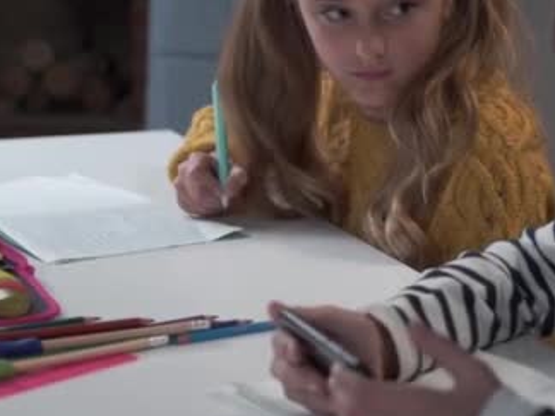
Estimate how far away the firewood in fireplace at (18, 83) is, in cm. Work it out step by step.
Edge pixels: (17, 64), (17, 97)
Real size across the line of sight ≈ 9.4 cm
Size in the image = 97 - 64 = 33 px
Focal length ≈ 1270 px
Depth = focal length · real size / size in the image = 1270 · 9.4 / 33 = 361.8 cm
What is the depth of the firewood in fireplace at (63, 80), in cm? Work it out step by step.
Edge pixels: (41, 80), (81, 80)
Real size across the line of sight ≈ 10.9 cm
Size in the image = 81 - 41 = 40 px
Depth = focal length · real size / size in the image = 1270 · 10.9 / 40 = 346.1 cm
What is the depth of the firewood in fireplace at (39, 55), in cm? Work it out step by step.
Edge pixels: (19, 55), (55, 55)
Real size across the line of sight ≈ 10.2 cm
Size in the image = 55 - 19 = 36 px
Depth = focal length · real size / size in the image = 1270 · 10.2 / 36 = 359.8 cm
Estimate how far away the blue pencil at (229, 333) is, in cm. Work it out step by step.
Edge pixels: (169, 340), (274, 324)
Real size across the line of sight ≈ 8.0 cm
Size in the image = √((274 - 169)² + (340 - 324)²) = 106 px
Depth = focal length · real size / size in the image = 1270 · 8.0 / 106 = 95.8 cm
